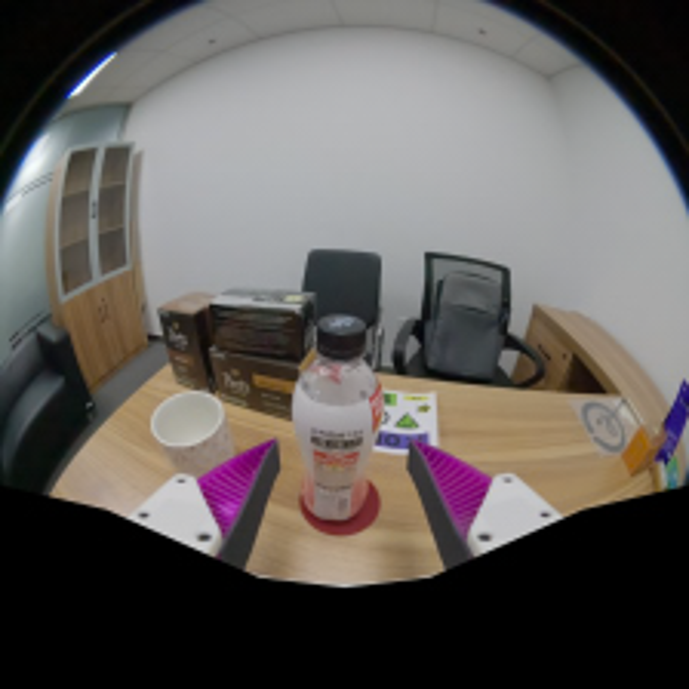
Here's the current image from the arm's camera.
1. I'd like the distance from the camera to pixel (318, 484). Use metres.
0.20 m
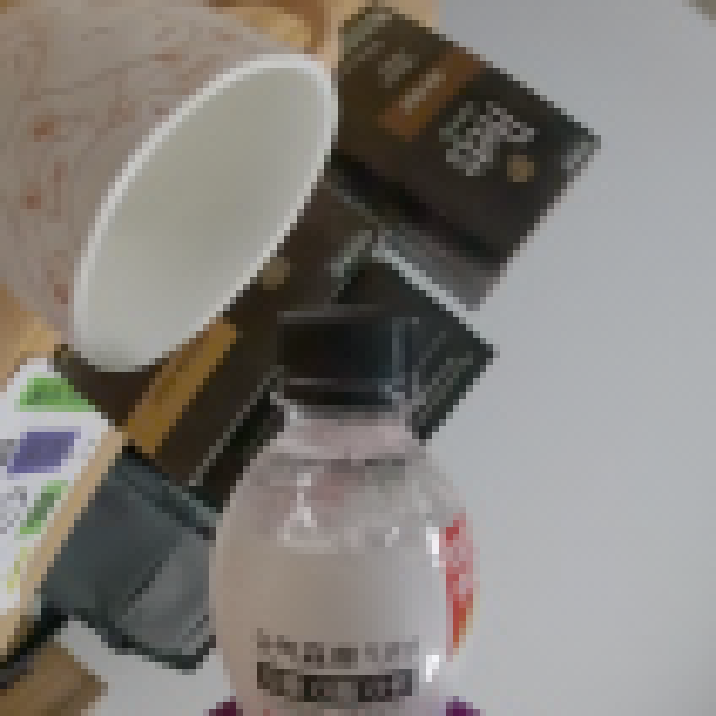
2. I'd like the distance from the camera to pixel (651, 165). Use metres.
1.51 m
